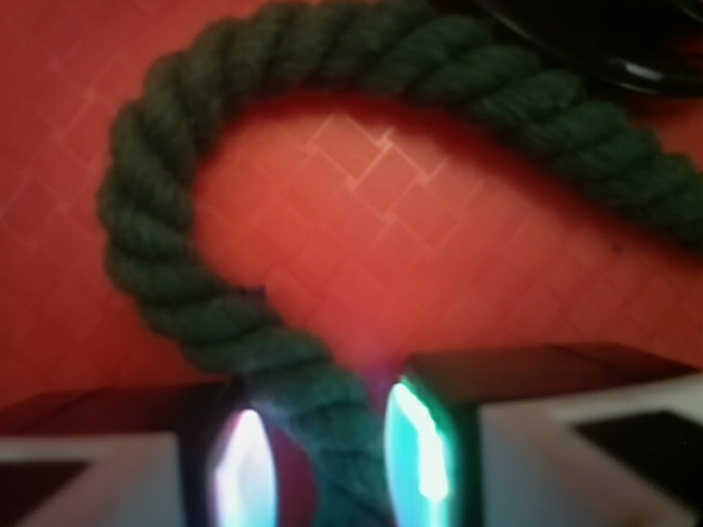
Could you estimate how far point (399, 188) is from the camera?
6.2 cm

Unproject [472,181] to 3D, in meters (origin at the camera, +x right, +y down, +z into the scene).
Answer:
(0.019, -0.013, 0.063)

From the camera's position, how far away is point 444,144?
62mm

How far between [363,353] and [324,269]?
0.57 inches

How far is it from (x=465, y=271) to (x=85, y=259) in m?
0.059

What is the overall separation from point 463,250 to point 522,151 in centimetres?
1.8

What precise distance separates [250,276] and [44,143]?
1.53 inches

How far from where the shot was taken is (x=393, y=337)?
0.062 meters

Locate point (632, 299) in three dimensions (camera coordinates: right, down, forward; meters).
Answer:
(0.047, 0.006, 0.066)

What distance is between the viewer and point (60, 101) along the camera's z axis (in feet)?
0.184

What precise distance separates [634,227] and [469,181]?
30mm

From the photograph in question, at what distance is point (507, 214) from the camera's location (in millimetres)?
63

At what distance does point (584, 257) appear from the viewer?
6.5cm

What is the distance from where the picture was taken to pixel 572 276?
0.065 m

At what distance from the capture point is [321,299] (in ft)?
0.198

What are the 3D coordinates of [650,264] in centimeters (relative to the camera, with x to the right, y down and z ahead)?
(5.1, 0.0, 6.6)

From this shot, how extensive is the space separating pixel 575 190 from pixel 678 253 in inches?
0.90

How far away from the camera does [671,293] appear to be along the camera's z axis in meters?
0.067
